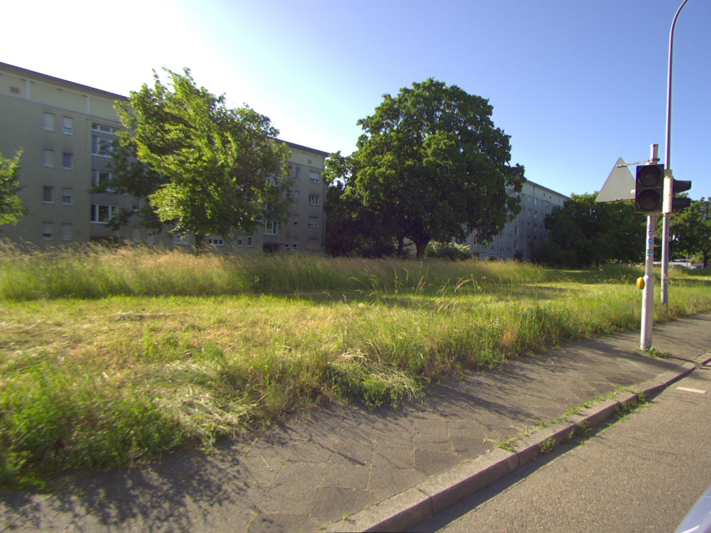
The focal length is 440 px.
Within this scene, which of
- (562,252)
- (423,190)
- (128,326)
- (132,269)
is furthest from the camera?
(562,252)

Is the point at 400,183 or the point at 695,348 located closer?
the point at 695,348

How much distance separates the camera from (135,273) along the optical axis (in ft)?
36.3

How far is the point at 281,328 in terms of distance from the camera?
6.62 meters

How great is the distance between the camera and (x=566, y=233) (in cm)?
6602

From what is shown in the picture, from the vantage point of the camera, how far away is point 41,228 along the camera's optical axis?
3427 centimetres

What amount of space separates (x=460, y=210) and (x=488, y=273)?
13.6 meters

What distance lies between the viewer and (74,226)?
35.8 m

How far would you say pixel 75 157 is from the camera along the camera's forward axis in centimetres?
3565

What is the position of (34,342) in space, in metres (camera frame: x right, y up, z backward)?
(-3.71, -0.85, -5.30)

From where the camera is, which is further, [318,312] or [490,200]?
[490,200]

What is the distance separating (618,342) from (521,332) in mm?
2091

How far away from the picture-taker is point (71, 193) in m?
35.7

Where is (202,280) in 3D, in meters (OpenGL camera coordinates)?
(-3.96, -0.36, -11.71)

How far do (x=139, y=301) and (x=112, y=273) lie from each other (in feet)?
5.94

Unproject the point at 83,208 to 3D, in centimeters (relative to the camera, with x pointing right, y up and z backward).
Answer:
(-2164, 446, -3614)

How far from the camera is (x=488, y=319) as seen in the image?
711 centimetres

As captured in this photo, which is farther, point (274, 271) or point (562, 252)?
point (562, 252)

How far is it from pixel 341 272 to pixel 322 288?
1.29 meters

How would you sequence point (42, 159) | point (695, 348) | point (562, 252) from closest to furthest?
1. point (695, 348)
2. point (42, 159)
3. point (562, 252)

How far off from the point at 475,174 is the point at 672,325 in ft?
74.6

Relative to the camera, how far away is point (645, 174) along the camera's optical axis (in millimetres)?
6934

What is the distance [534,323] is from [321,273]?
818cm
